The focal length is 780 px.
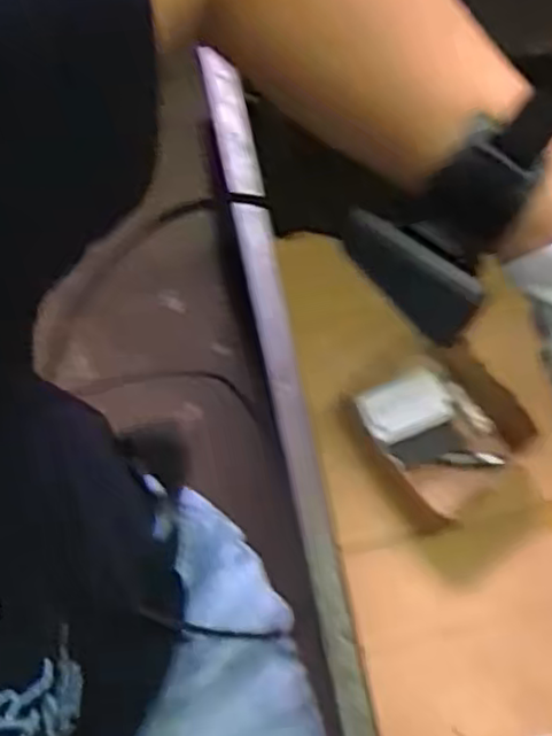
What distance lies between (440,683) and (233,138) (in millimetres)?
621

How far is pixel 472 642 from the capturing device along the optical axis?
0.86 metres

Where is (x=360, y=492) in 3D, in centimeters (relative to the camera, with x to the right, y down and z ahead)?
(10.2, 15.0, 91.4)

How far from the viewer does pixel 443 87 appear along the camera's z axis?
0.30 meters

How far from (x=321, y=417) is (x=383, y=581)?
0.21 meters

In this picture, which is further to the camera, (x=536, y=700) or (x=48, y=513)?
(x=536, y=700)

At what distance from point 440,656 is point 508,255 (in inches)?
26.00

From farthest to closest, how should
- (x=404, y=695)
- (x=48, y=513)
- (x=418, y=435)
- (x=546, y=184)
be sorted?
(x=418, y=435) > (x=404, y=695) > (x=48, y=513) > (x=546, y=184)

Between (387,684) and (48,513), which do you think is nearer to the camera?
(48,513)

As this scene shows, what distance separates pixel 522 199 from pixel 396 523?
0.65 metres

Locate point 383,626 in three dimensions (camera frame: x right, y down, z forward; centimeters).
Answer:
(12.4, 29.6, 85.8)

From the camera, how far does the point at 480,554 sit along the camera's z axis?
35.12 inches

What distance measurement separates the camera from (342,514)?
90.3 centimetres

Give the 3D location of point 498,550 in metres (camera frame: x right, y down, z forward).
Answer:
(0.265, 0.218, 0.894)

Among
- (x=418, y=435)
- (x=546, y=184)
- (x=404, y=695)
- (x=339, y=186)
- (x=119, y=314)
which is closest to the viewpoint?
(x=546, y=184)

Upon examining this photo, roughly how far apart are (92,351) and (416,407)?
1.491 ft

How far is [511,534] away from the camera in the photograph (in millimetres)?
900

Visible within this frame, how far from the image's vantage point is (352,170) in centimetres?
98.5

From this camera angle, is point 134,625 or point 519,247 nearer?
point 519,247

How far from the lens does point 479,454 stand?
927mm

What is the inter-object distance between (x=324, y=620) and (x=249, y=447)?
20.8 centimetres

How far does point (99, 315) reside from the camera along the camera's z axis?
605mm

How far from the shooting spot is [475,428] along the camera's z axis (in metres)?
0.95
